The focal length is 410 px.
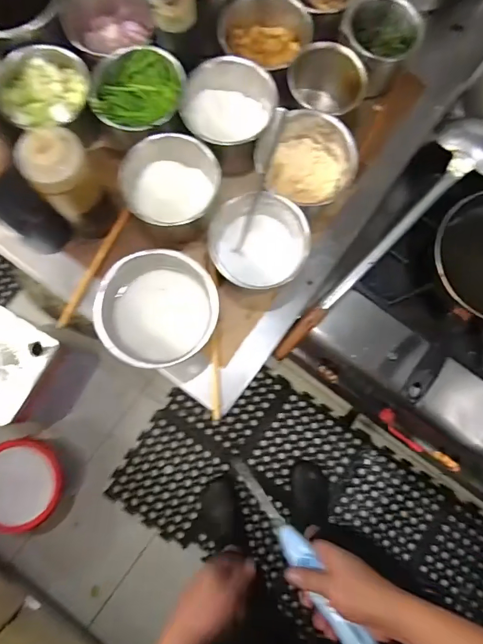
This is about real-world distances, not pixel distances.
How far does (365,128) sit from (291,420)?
92.0 centimetres

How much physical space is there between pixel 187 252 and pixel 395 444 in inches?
40.99

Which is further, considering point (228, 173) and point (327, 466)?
point (327, 466)

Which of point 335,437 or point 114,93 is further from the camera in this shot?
point 335,437

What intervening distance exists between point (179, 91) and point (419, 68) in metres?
0.459

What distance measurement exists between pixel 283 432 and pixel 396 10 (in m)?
1.077

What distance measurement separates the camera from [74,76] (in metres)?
0.550

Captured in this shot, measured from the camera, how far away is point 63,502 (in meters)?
1.229

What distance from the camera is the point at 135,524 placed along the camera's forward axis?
49.13 inches

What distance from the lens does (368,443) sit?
1303 millimetres

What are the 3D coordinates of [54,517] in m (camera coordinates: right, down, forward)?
(-0.567, 0.593, 1.214)

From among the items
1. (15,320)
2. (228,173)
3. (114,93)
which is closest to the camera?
(114,93)

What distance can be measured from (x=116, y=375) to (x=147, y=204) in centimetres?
85.1

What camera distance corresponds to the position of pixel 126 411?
4.286ft

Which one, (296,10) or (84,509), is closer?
(296,10)

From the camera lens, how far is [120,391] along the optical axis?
4.289ft

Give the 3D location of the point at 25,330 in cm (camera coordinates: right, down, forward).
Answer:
(-52.2, 2.0, 97.2)

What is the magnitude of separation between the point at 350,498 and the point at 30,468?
93.1 cm

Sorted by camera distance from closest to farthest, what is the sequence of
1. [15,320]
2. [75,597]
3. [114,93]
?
[114,93] → [15,320] → [75,597]

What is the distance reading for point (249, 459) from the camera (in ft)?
4.254

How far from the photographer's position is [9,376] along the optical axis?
0.975m

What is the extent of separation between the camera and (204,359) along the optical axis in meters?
0.556

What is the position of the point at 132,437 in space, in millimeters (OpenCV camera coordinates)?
(-350, 371, 1300)
